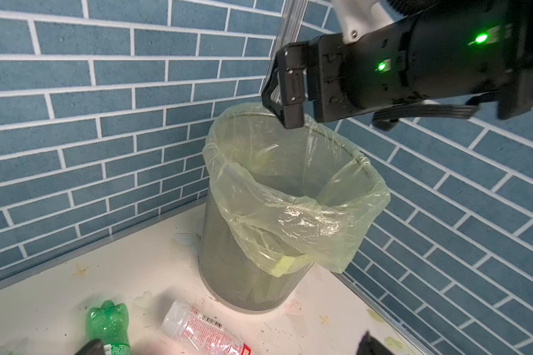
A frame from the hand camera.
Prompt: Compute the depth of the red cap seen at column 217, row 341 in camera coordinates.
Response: Estimated at 402mm.

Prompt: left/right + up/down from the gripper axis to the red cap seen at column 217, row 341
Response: The gripper should go 16mm left and 278mm down.

